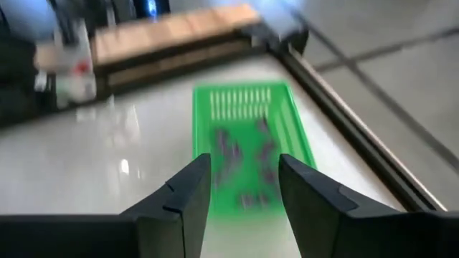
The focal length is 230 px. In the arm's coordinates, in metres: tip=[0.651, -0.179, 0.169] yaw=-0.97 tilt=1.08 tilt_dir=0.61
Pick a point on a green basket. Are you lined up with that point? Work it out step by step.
Green basket: pixel (233, 106)
Spot straight below the gripper: (241, 250)
Error right in the image ≈ -0.005 m
Error up in the image ≈ 0.152 m
Image right, in the arm's axes = (cos(yaw), sin(yaw)) = (cos(-0.97), sin(-0.97)) = (0.565, -0.825)
Image up, in the arm's axes = (-sin(yaw), cos(yaw)) = (0.825, 0.565)
Move = error right × image right + error up × image up = -0.005 × (0.565, -0.825) + 0.152 × (0.825, 0.565) = (0.123, 0.090) m
Goal = tip + move = (0.651, -0.179) + (0.123, 0.090) = (0.774, -0.089) m
Length of the move = √(0.123² + 0.090²) = 0.152 m
Lined up (within 0.02 m)? 0.152 ≥ 0.02, so no
